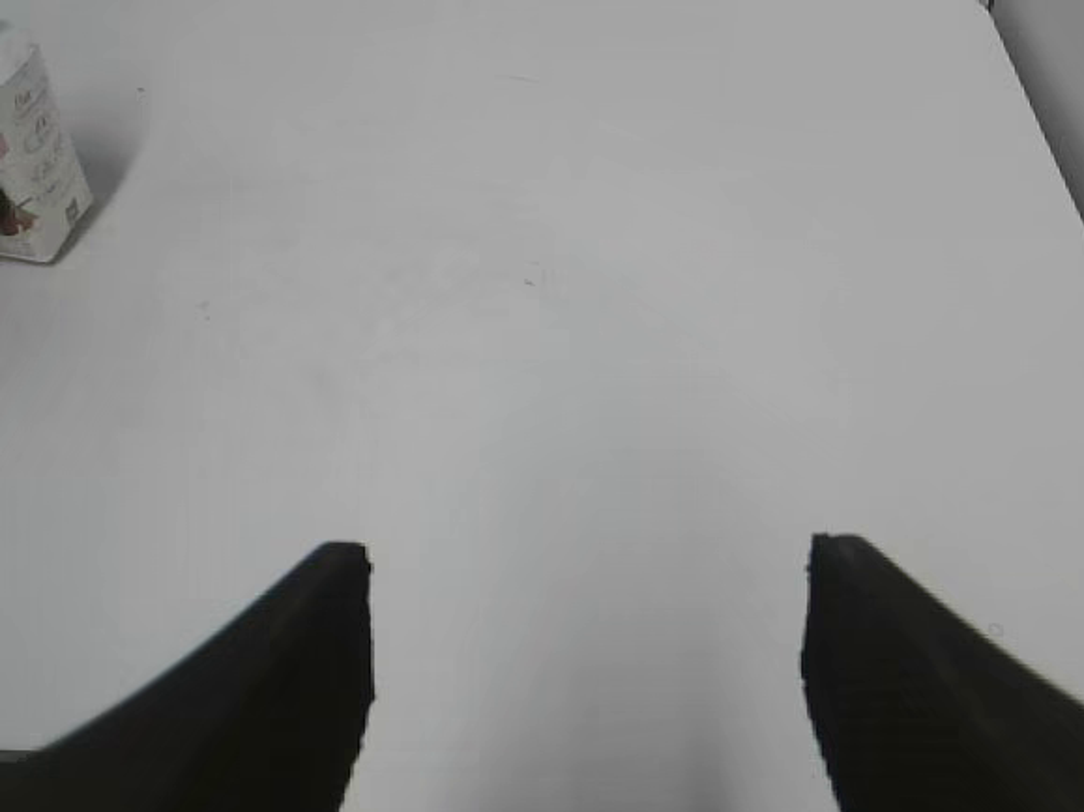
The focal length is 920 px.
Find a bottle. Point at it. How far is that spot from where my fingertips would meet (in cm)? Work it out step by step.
Where the fingertips would meet: pixel (594, 606), depth ≈ 12.1 cm
Bottle: pixel (38, 158), depth ≈ 41.2 cm
Ahead = object depth − fingertip depth = 41.2 − 12.1 = 29.1 cm
Right of the fingertips ≈ -25.0 cm
Down from the fingertips ≈ -13.9 cm
Straight-line distance = √(ahead² + right² + down²) = √(29.1² + (-25.0)² + (-13.9)²) = 40.8 cm
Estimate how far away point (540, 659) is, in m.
0.36
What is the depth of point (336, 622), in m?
0.10
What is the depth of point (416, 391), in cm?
43.2
